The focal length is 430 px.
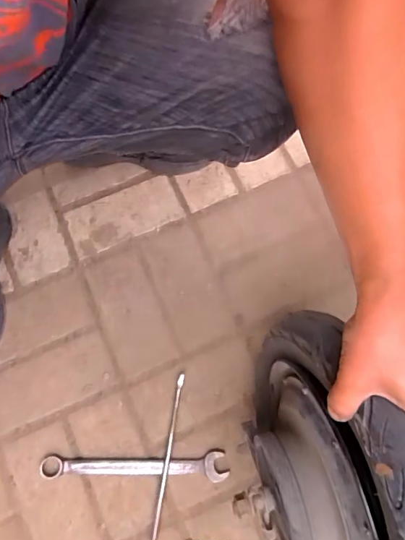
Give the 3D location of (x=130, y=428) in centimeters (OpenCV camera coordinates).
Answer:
(-10.7, 23.4, 65.1)

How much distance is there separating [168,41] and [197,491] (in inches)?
22.70

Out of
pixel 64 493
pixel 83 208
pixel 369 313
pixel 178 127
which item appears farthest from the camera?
pixel 83 208

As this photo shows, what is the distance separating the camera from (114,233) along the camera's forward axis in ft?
2.317

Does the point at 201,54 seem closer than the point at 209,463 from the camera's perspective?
Yes

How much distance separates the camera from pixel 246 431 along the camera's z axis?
1.880 ft

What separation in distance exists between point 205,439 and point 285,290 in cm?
25.6

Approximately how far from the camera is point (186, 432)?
0.640 meters

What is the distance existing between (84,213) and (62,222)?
39mm

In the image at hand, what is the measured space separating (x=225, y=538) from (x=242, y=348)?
0.258 meters

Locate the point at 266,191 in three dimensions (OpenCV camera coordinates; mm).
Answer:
(108, -133, 728)

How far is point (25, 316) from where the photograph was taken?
2.221ft

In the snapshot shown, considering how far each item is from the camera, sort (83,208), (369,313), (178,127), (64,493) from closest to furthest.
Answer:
(369,313)
(178,127)
(64,493)
(83,208)

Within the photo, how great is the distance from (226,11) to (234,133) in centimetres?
9.7

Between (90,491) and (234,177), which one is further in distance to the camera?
(234,177)

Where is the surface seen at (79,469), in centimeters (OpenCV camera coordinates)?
(-17.6, 28.4, 63.0)

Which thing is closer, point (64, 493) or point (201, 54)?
point (201, 54)

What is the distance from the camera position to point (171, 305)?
26.77 inches

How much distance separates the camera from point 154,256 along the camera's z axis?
69.8 cm

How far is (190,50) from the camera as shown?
35.6cm

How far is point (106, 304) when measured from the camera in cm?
68.3

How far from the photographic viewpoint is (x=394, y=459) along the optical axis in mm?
323

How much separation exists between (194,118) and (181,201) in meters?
0.345
